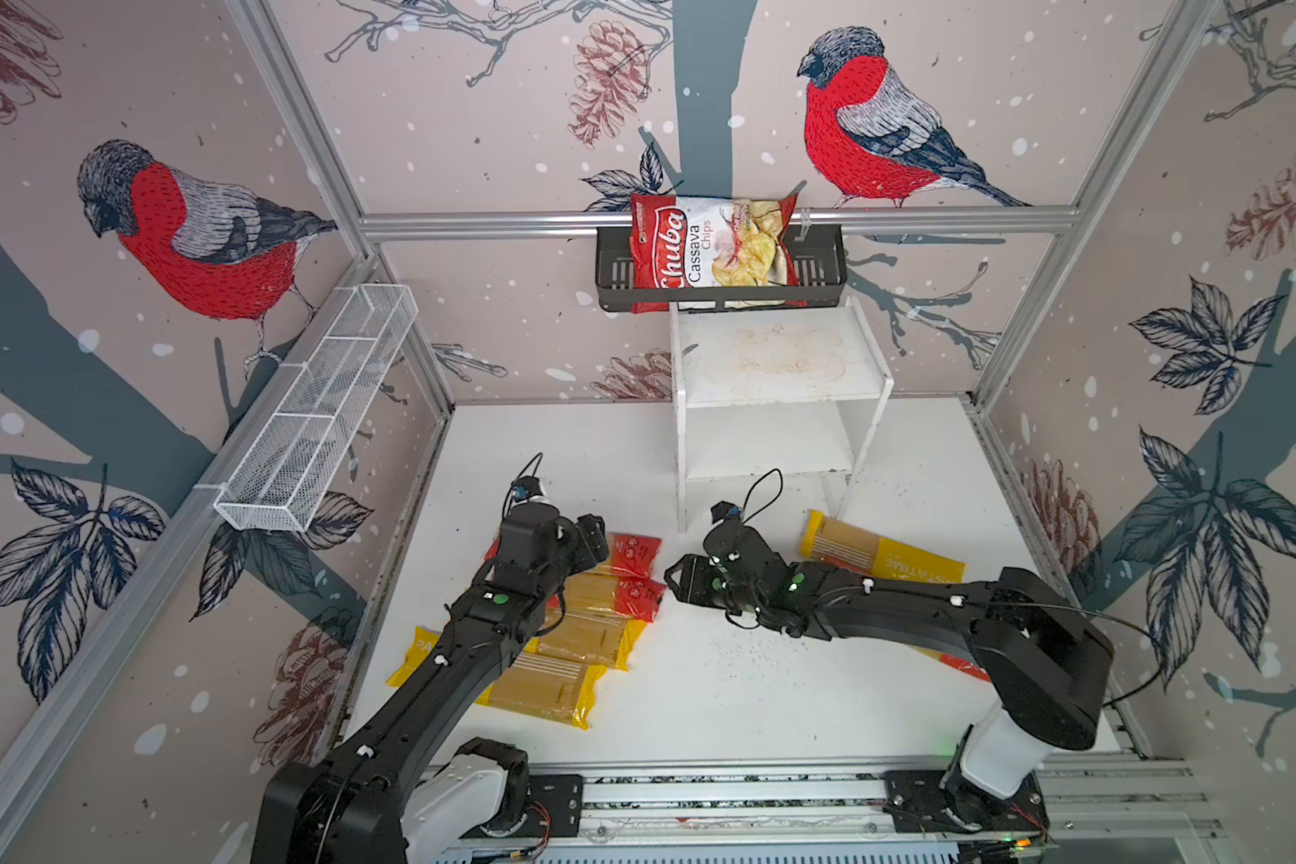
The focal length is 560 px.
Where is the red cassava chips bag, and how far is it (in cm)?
(673, 241), 88.1 cm
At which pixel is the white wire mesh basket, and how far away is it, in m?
(275, 482), 0.710 m
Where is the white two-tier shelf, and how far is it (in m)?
(760, 396), 0.778 m
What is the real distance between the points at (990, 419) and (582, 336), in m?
0.914
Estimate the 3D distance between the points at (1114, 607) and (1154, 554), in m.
0.135
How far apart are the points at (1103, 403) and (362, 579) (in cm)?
127.1
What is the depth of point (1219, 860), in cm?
71.5
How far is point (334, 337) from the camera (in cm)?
85.2
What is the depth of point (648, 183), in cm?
93.8
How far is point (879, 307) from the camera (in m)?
1.119
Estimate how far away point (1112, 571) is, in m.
0.900
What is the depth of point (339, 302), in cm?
88.2
